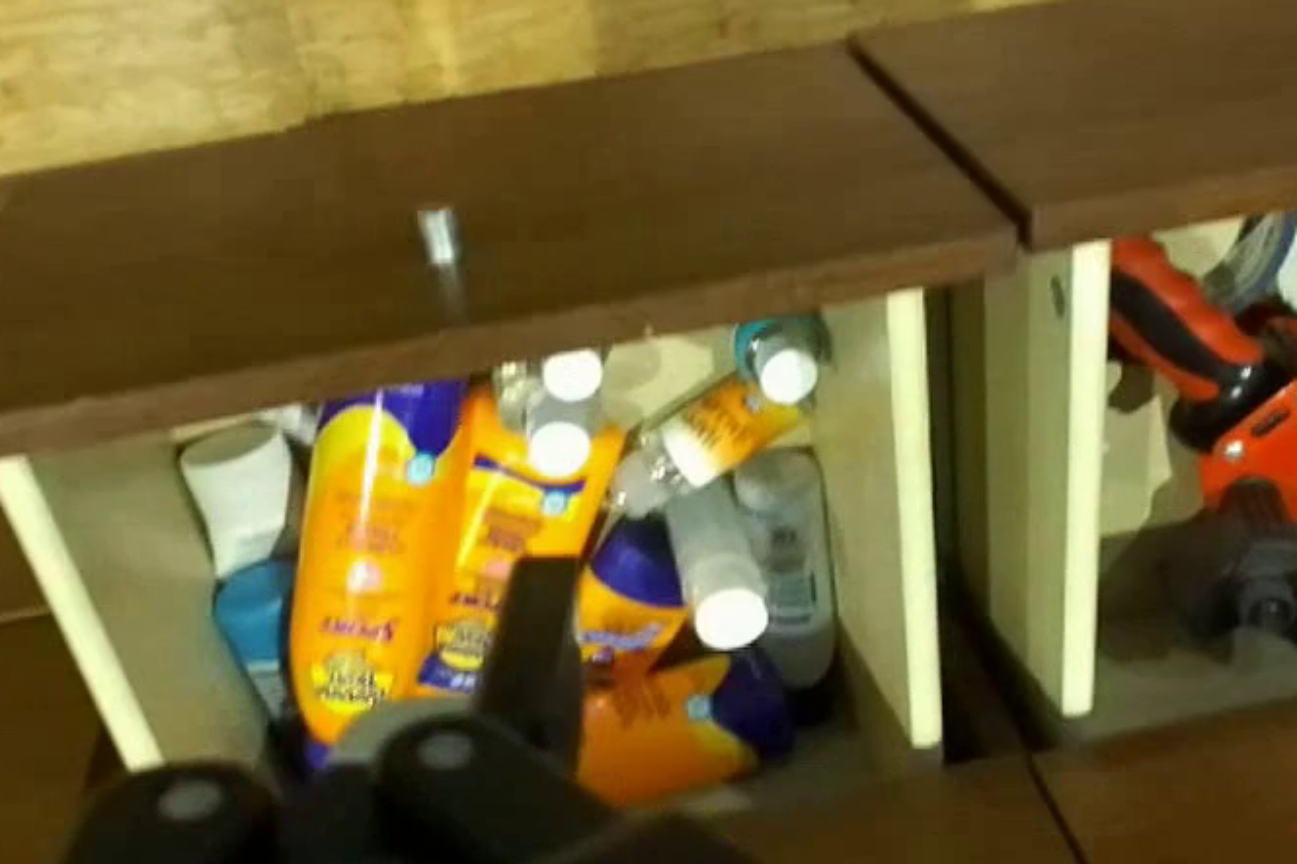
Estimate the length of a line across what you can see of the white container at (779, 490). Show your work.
Physical size ≈ 11.1 cm
Opposite edges: (771, 450), (812, 686)
Apparent size = √((812 - 771)² + (686 - 450)²) = 240 px
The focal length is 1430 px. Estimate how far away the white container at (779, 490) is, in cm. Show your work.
Distance = focal length · physical size / apparent size = 1430 · 11.1 / 240 = 66.1 cm
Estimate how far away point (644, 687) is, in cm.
66.6
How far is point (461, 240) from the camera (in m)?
0.478
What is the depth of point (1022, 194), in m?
0.445
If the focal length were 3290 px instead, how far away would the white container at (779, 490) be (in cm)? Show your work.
Distance = focal length · physical size / apparent size = 3290 · 11.1 / 240 = 152.2 cm
